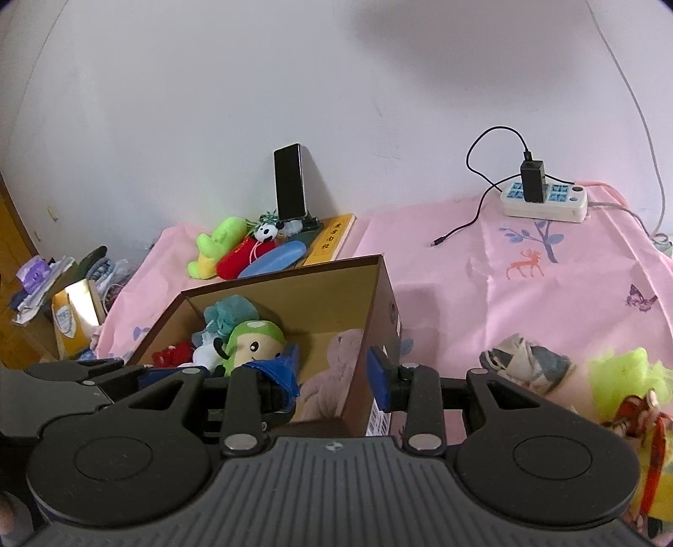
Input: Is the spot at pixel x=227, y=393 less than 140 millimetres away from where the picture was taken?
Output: yes
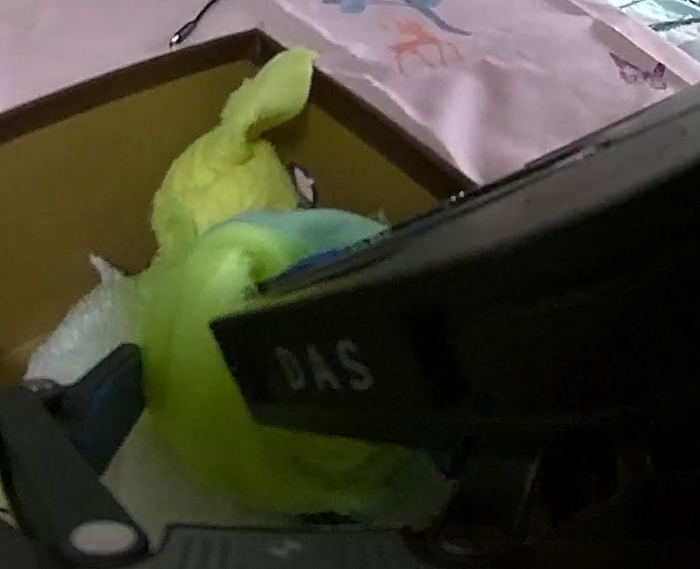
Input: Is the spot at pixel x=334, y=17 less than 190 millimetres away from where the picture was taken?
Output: no
